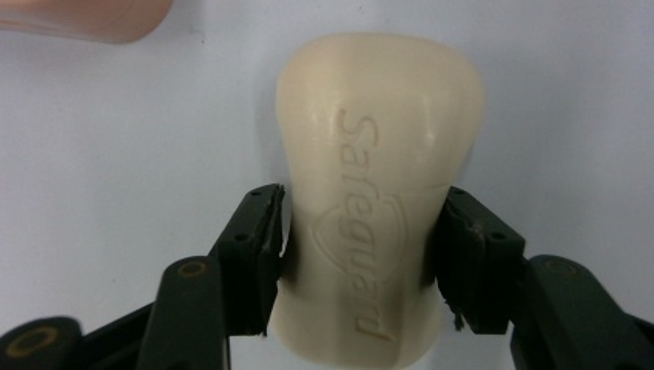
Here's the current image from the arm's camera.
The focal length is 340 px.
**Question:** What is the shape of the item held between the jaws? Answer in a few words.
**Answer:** Rounded, with a narrower waist

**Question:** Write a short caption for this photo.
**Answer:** Robot gripper holding a soap bar

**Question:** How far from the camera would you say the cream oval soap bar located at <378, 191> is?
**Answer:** 72 mm

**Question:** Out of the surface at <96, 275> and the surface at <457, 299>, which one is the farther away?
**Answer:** the surface at <96, 275>

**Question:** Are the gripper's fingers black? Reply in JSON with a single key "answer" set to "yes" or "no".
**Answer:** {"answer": "yes"}

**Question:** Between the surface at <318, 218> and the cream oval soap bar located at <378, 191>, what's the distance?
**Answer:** 15 mm

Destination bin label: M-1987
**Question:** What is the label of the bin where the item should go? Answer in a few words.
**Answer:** M-1987

